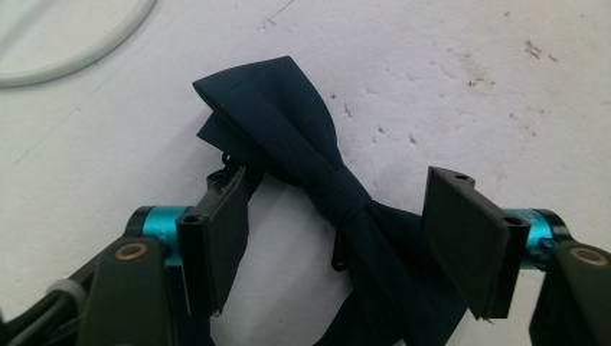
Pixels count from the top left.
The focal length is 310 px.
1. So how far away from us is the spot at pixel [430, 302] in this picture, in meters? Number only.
0.092
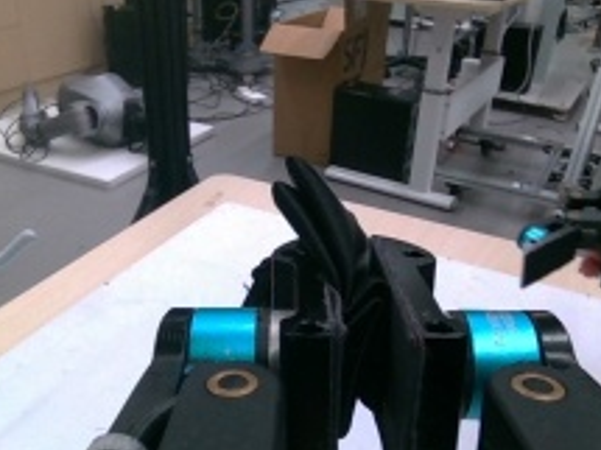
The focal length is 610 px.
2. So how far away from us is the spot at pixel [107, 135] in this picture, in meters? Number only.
2.366
